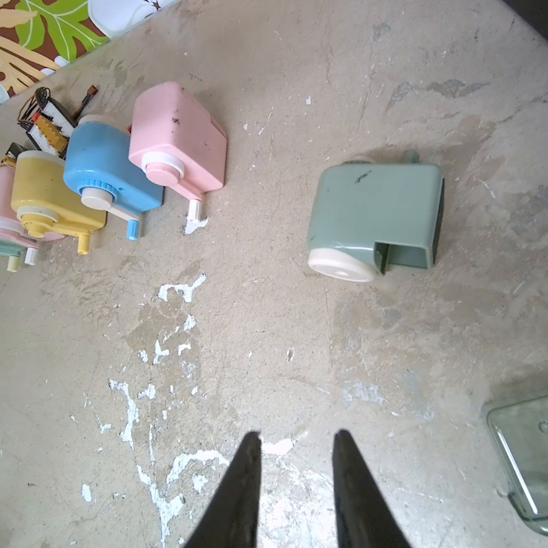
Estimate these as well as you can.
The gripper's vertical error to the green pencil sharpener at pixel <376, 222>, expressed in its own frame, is 30 mm up.
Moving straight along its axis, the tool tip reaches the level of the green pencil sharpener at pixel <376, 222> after 117 mm.
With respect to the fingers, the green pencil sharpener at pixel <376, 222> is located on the right.
